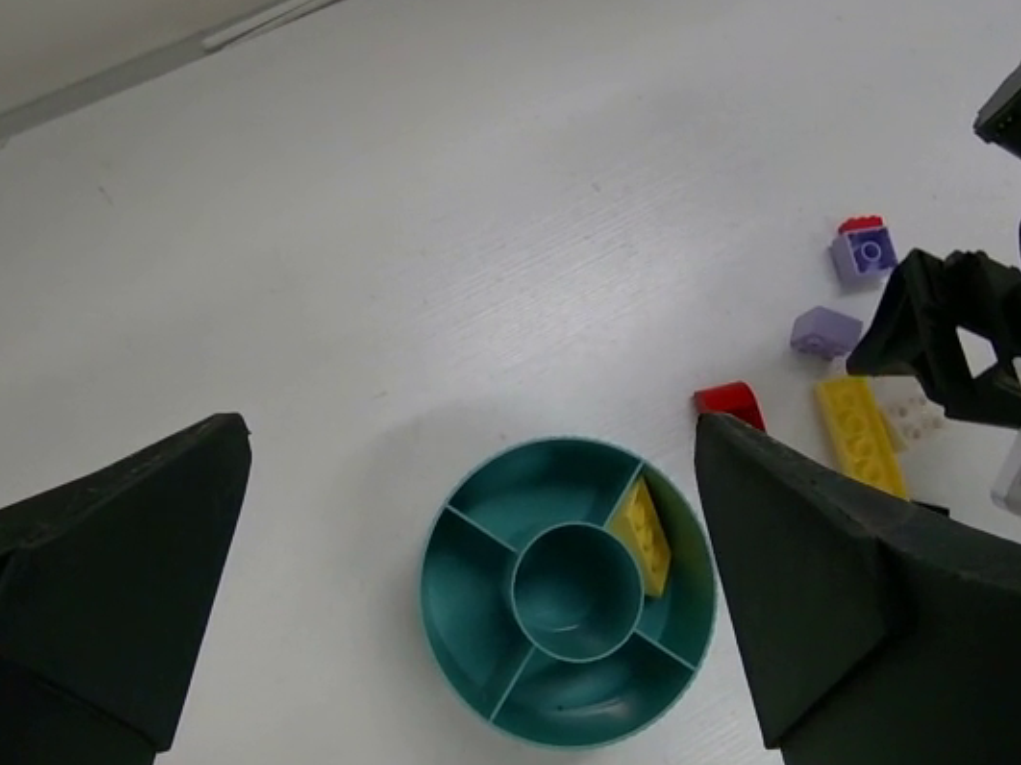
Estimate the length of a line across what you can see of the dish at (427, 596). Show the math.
True size ≈ 14.8 cm
Opposite edges: (568, 439), (568, 746)
Size in pixels = 746 − 439 = 307 px
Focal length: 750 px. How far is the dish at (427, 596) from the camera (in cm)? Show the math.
Depth = focal length × true size ÷ size in pixels = 750 × 14.8 ÷ 307 = 36.2 cm
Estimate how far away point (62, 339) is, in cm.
47.3
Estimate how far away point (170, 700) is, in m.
0.115
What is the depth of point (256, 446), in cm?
46.6
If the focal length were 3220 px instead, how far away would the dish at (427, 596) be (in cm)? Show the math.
Depth = focal length × true size ÷ size in pixels = 3220 × 14.8 ÷ 307 = 155.2 cm
